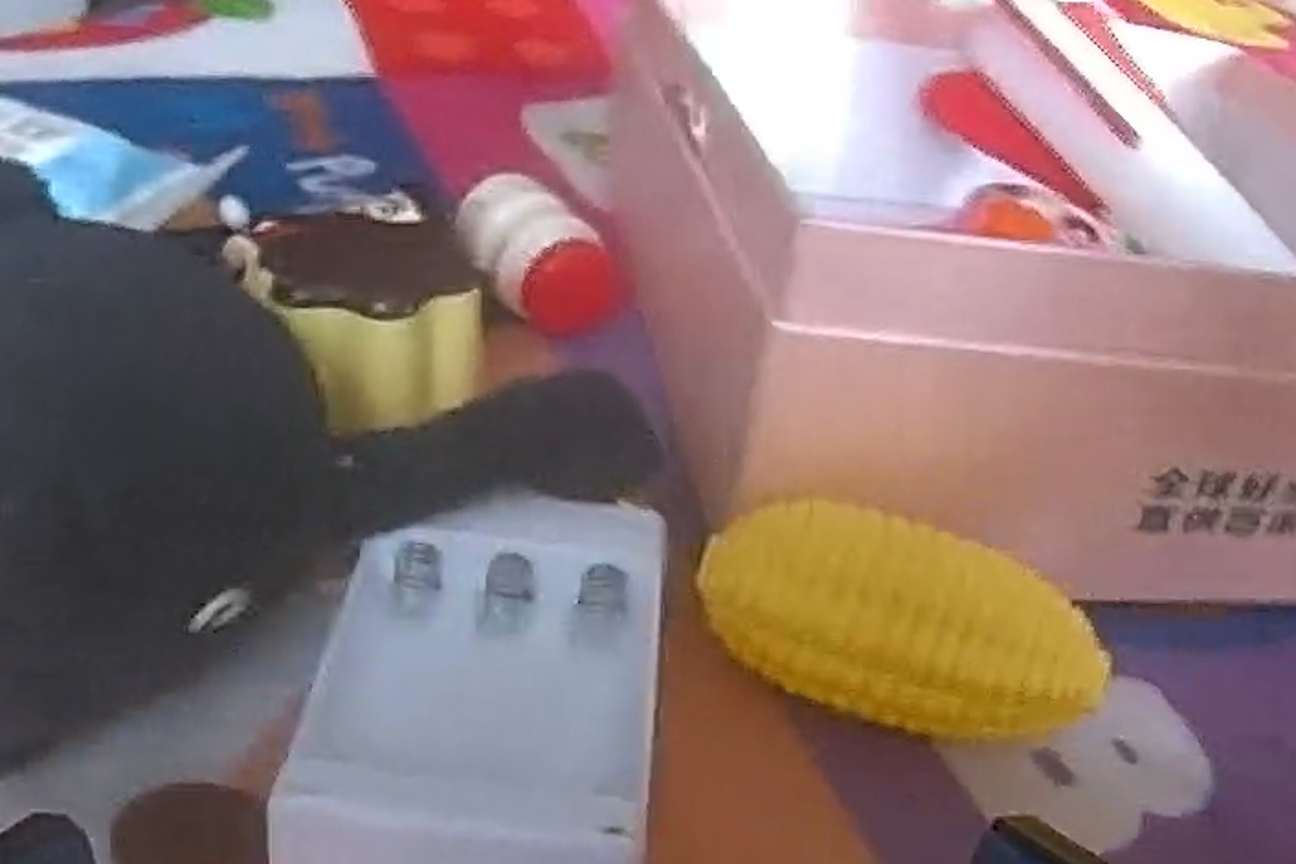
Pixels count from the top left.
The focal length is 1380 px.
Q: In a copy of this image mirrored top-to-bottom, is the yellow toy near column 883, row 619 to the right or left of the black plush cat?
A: right
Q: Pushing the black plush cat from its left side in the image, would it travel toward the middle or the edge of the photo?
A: the middle
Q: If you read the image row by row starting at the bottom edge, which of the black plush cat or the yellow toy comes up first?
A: the yellow toy
